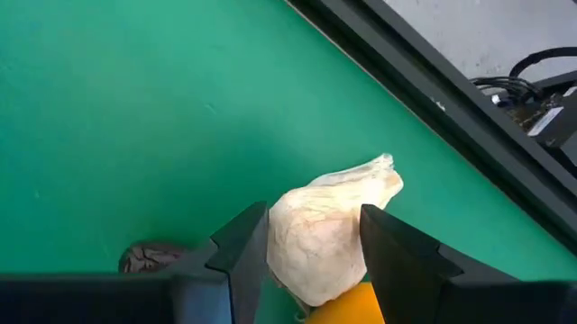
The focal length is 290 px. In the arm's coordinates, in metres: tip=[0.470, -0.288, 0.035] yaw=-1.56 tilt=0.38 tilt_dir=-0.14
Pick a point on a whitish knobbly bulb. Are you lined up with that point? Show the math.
Whitish knobbly bulb: at (325, 224)
Where the gripper would land: (316, 211)
Error right in the picture ~ 0.004 m
Error up in the picture ~ -0.005 m
Picture right, in the arm's axes = (cos(yaw), sin(yaw)) = (cos(-1.56), sin(-1.56)) = (0.011, -1.000)
Picture up, in the arm's axes = (-sin(yaw), cos(yaw)) = (1.000, 0.011)
Move = error right * picture right + error up * picture up = 0.004 * (0.011, -1.000) + (-0.005) * (1.000, 0.011) = (-0.005, -0.004) m
Goal = tip + move = (0.470, -0.288) + (-0.005, -0.004) = (0.465, -0.292) m
Length of the move = sqrt((-0.005)**2 + (-0.004)**2) = 0.006 m
Lined up (within 0.02 m)? 0.006 < 0.02, so yes
